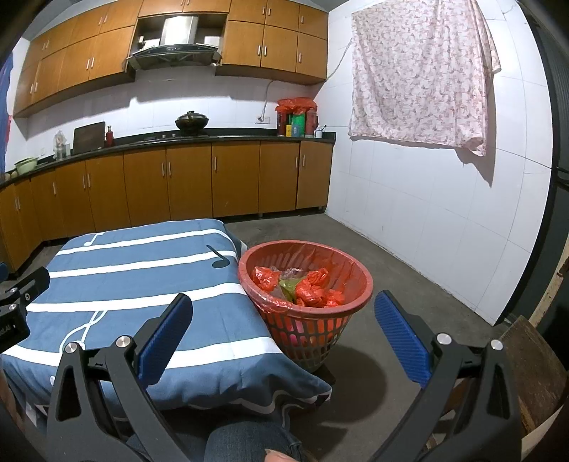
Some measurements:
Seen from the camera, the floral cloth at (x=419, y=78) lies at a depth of 97.4 centimetres.
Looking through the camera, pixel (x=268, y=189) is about 197.3 centimetres away.
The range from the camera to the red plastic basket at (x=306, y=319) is 32.9 centimetres.
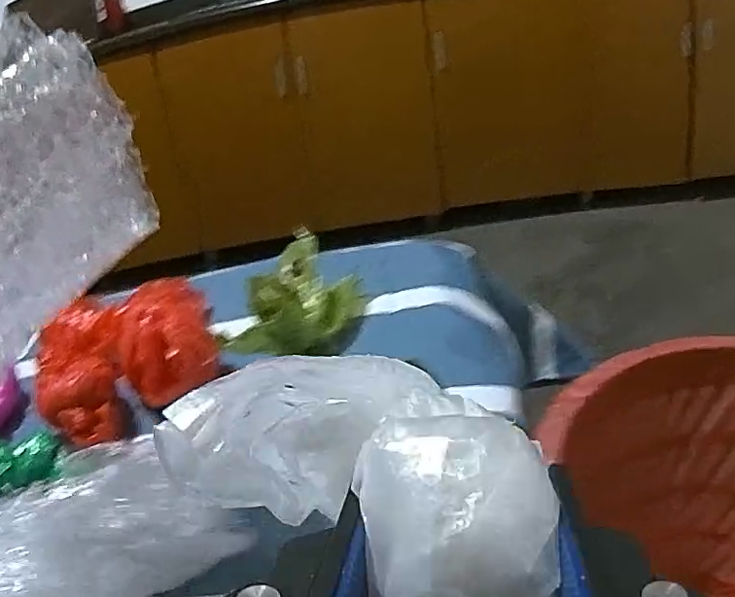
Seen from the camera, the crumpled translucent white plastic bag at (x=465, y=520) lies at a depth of 9.0 centimetres.
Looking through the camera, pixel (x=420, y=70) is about 157.1 centimetres away.
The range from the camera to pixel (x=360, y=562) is 9.1 centimetres.
